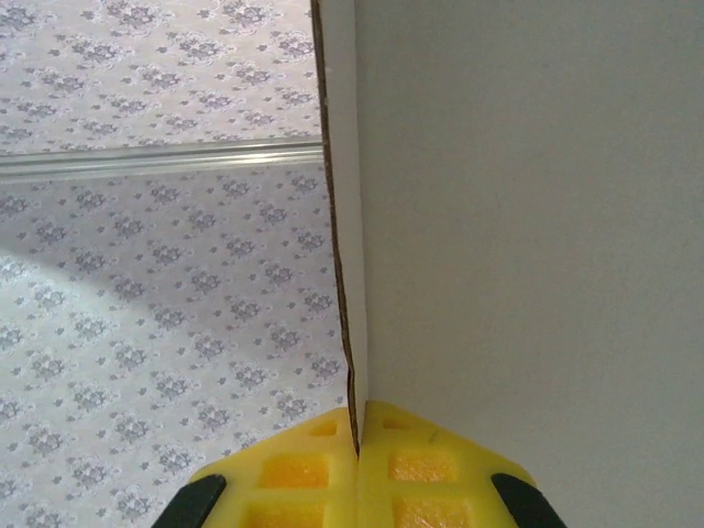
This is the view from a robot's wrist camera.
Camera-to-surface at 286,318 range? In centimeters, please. 76.6
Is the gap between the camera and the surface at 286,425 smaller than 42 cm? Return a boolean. False
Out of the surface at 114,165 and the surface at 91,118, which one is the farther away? surface at 114,165
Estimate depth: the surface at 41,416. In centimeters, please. 68.4
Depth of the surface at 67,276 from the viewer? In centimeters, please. 74.1
